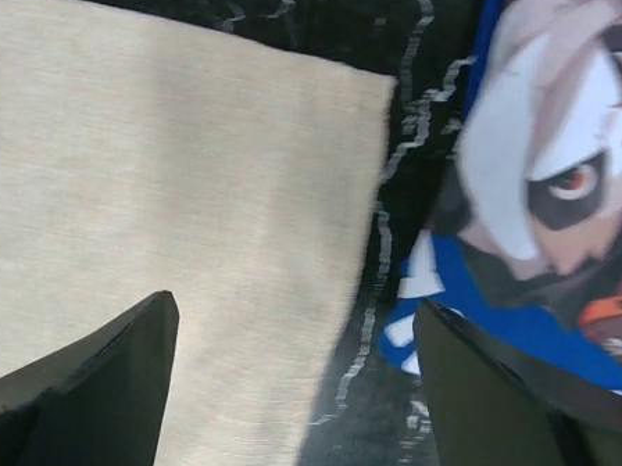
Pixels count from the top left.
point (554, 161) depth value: 157 millimetres.
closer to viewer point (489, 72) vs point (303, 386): Point (489, 72).
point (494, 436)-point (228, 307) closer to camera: Point (494, 436).
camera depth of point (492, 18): 171 millimetres.
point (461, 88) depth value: 191 millimetres.
